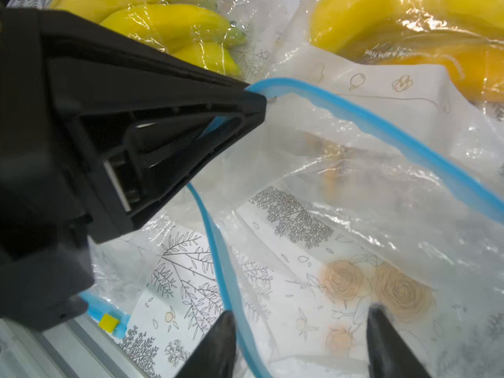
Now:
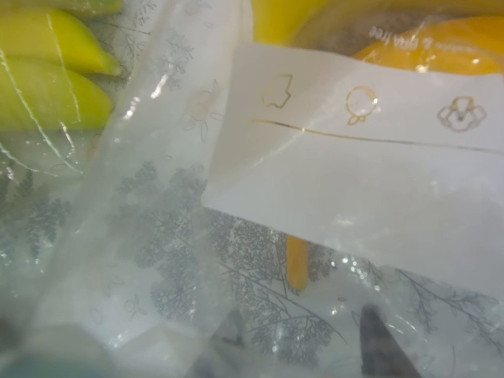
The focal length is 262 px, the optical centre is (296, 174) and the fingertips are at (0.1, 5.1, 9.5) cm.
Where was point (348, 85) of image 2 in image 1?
[352, 72]
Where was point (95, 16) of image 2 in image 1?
[230, 46]
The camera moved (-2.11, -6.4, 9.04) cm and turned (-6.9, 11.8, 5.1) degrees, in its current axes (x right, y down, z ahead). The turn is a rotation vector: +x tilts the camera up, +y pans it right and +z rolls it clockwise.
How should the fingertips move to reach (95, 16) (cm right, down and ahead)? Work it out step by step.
In image 1: (230, 46)
Lens distortion: small
Without the rotation = (230, 46) rotated by (6.9, -11.8, -5.1) degrees = (146, 1)
Shift in x = 146 - 95 = 51 px
Pixels from centre = 146 - 296 = -150 px
Depth = (focal length * move right - pixels from centre * move ahead) / shift = (262 * (-2.11) - (-150) * 9.04) / 51 = (-552.82 - (-1356)) / 51 = 803.18 / 51 = 15.7 cm
Right of the camera ≈ -12.1 cm
Down from the camera ≈ -8.8 cm
From the fingertips = (right, down, depth) - fingertips = (-12.1, -8.8, 15.7) - (0.1, 5.1, 9.5) = (-12.2, -13.9, 6.2) cm
Would closing now pinch that exact spot? no
